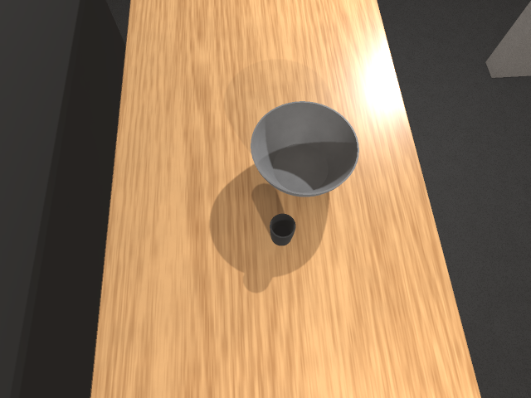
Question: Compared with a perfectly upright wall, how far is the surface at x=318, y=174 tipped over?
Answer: 90°

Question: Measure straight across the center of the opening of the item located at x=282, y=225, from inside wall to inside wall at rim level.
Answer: 1.3 in

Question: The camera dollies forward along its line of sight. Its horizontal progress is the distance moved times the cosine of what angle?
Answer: 67°

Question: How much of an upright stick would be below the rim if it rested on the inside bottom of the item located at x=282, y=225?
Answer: 1.6 in

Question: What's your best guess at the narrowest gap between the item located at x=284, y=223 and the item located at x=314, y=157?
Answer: 1.1 in

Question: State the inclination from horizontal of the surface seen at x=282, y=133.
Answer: 61°

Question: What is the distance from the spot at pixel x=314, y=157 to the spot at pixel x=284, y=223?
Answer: 5.2 in

